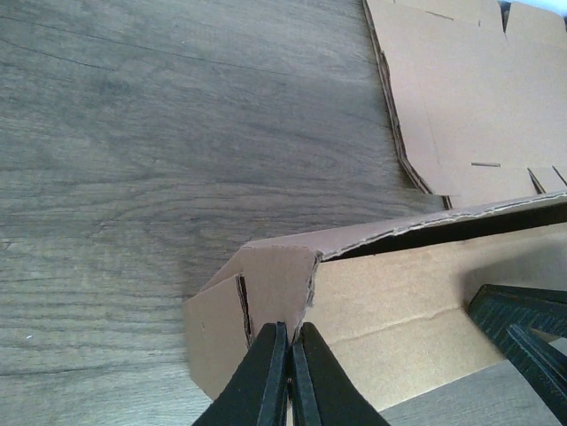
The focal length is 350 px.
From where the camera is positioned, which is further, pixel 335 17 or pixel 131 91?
pixel 335 17

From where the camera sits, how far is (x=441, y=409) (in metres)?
0.348

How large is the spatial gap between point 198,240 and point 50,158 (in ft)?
0.445

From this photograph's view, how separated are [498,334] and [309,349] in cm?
12.1

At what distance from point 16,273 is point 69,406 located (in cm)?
10.1

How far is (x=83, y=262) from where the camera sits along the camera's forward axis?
0.267 metres

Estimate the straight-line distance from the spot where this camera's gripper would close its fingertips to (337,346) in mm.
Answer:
44

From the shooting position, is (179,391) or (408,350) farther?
(179,391)

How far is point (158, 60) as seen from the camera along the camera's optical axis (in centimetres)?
34.1

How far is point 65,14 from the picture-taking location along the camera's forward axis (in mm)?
318

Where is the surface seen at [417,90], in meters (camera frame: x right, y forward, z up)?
(0.176, 0.466, 0.170)

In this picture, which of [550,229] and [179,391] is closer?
[550,229]

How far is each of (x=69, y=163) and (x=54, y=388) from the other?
6.67 inches

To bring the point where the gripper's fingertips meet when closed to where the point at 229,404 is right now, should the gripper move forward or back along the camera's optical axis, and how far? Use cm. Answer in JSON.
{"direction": "back", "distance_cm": 4.1}

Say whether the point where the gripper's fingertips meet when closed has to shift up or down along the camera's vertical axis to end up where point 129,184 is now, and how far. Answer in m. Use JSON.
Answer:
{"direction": "up", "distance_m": 0.062}

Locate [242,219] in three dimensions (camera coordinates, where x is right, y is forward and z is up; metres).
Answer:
(-0.042, 0.326, -0.003)

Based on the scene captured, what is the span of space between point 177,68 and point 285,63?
0.126m

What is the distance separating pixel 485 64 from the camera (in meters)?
0.552

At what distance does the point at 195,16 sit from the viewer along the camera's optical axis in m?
0.374

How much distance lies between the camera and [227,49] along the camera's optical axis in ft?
1.236

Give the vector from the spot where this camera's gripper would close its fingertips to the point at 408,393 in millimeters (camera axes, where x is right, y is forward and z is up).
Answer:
(48, 43, -36)

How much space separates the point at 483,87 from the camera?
53.2 cm

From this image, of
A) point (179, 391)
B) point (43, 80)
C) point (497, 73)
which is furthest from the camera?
point (497, 73)

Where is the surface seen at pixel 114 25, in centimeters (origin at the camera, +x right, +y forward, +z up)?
(-16.8, 33.4, 18.5)

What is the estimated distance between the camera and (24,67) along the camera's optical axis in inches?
11.48

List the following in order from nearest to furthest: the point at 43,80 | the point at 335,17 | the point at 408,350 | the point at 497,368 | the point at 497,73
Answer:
the point at 408,350, the point at 43,80, the point at 497,368, the point at 335,17, the point at 497,73

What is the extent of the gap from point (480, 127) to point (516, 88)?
0.473ft
